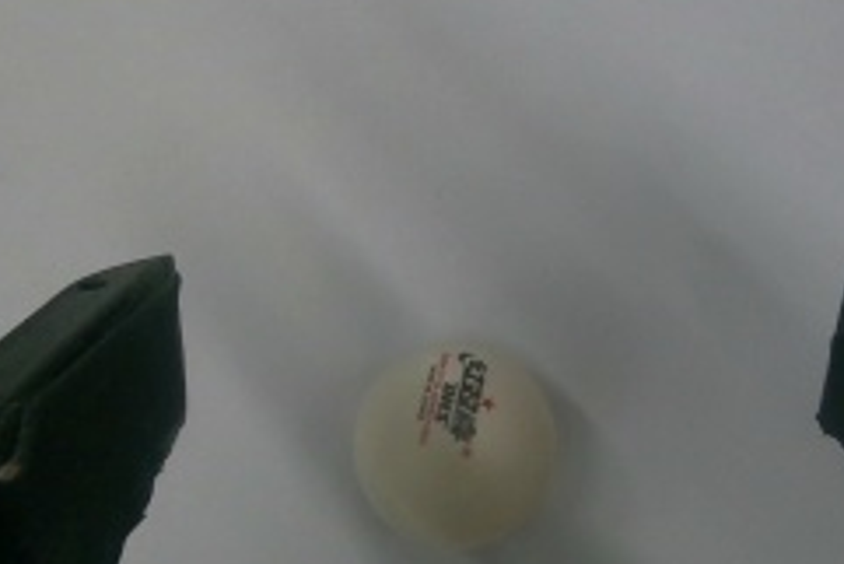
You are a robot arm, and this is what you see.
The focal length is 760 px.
[INFO] the ball width estimate (inches): 1.5
